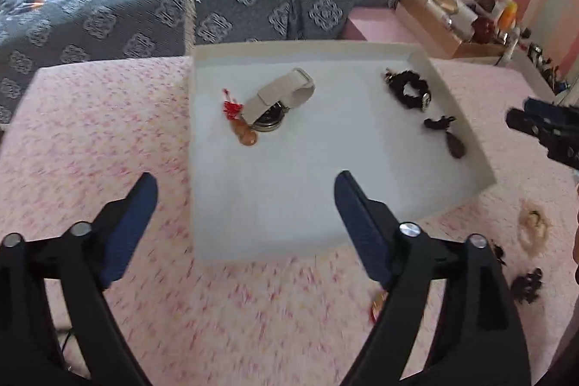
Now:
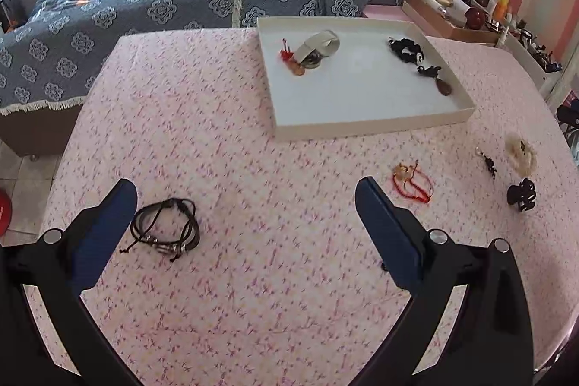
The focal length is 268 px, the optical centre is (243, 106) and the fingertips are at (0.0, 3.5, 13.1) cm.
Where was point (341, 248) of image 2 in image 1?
out of view
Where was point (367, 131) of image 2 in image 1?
[343, 245]
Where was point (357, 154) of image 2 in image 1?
[324, 280]
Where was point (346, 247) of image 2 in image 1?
out of view
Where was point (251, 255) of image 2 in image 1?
out of view
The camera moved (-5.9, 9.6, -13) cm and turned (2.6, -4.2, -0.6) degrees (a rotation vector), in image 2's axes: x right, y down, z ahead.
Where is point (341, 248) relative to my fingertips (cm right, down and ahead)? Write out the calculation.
In image 1: out of view, so can't triangulate
Depth by eye ≈ 22.6 cm
Right of the camera ≈ 9.8 cm
Down from the camera ≈ 14.1 cm
From the fingertips = (right, down, depth) - fingertips = (9.8, 14.1, 22.6) - (0.0, 3.5, 13.1) = (9.8, 10.6, 9.5) cm
Between the fingers? no
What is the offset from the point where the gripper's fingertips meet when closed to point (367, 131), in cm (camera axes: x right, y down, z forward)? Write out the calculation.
In image 1: (343, 245)
Lens distortion: too large to triangulate
Depth by eye ≈ 30.9 cm
Right of the camera ≈ 15.5 cm
Down from the camera ≈ 3.1 cm
From the fingertips = (right, down, depth) - fingertips = (15.5, 3.1, 30.9) - (0.0, 3.5, 13.1) = (15.5, -0.4, 17.8) cm
Between the fingers? no
